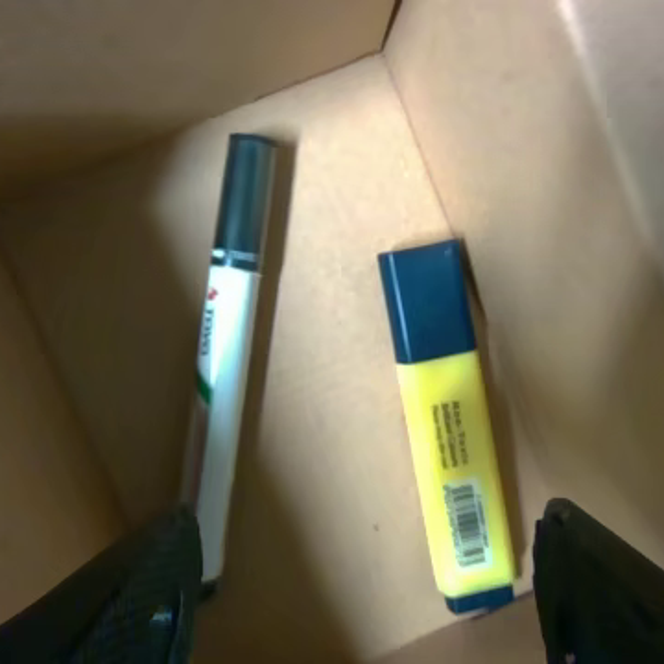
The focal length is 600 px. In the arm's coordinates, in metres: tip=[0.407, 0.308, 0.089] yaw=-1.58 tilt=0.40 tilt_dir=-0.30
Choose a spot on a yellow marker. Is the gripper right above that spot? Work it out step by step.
Yellow marker: pixel (438, 367)
Where the gripper would land: (330, 426)
Offset right in the picture: about 0.030 m
Offset up in the picture: about 0.020 m
Picture right, in the arm's axes = (cos(yaw), sin(yaw)) = (cos(-1.58), sin(-1.58)) = (-0.009, -1.000)
Picture up, in the arm's axes = (-sin(yaw), cos(yaw)) = (1.000, -0.009)
Move = offset right * picture right + offset up * picture up = 0.030 * (-0.009, -1.000) + 0.020 * (1.000, -0.009) = (0.020, -0.030) m
New position = tip + move = (0.407, 0.308) + (0.020, -0.030) = (0.427, 0.278) m
Distance to move = sqrt(0.020^2 + (-0.030)^2) = 0.036 m
Lined up (within 0.02 m)? 0.036 >= 0.02, so no
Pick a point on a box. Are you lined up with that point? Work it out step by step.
Box: pixel (8, 128)
Where the gripper would land: (330, 426)
Offset right in the picture: about -0.074 m
Offset up in the picture: about 0.076 m
Picture right, in the arm's axes = (cos(yaw), sin(yaw)) = (cos(-1.58), sin(-1.58)) = (-0.009, -1.000)
Picture up, in the arm's axes = (-sin(yaw), cos(yaw)) = (1.000, -0.009)
Move = offset right * picture right + offset up * picture up = -0.074 * (-0.009, -1.000) + 0.076 * (1.000, -0.009) = (0.077, 0.073) m
New position = tip + move = (0.407, 0.308) + (0.077, 0.073) = (0.484, 0.381) m
Distance to move = sqrt(0.077^2 + 0.073^2) = 0.106 m
Lined up (within 0.02 m)? 0.106 >= 0.02, so no
